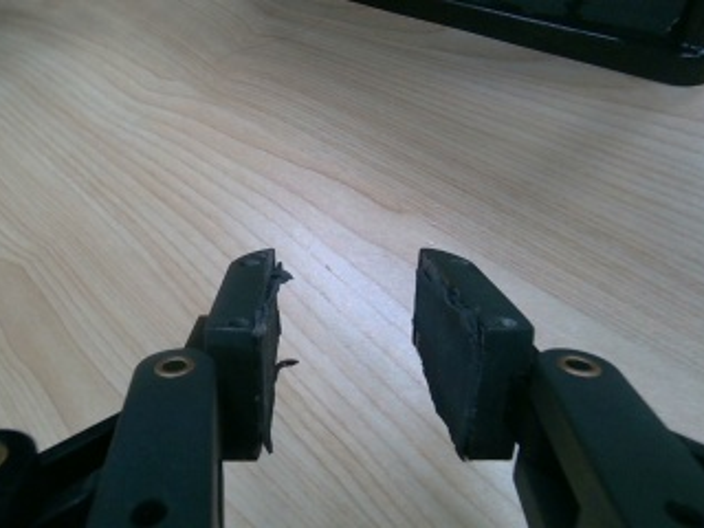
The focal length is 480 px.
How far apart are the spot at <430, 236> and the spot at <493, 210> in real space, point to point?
~24 millimetres.
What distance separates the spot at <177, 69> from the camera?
~255 millimetres.
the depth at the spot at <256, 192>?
~200 millimetres.
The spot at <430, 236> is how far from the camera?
~173 millimetres.
